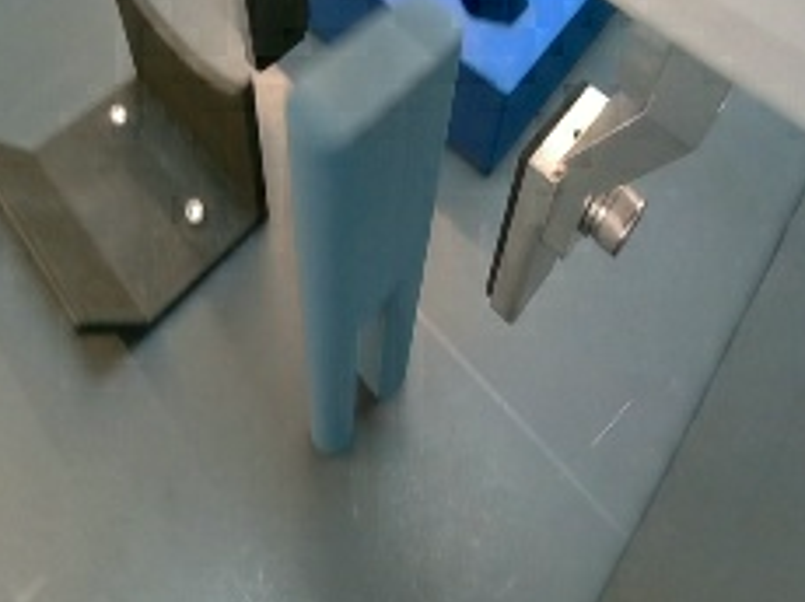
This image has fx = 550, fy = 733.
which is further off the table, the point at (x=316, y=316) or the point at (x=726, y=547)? The point at (x=316, y=316).
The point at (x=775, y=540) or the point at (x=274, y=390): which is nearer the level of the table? The point at (x=274, y=390).
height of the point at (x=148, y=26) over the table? 5 centimetres.
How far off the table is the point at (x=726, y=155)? 0 centimetres.
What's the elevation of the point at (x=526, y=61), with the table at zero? 5 centimetres.
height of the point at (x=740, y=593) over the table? 4 centimetres.
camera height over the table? 24 centimetres.
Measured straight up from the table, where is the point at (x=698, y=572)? 3 centimetres.
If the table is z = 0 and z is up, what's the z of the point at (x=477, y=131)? 2 centimetres.
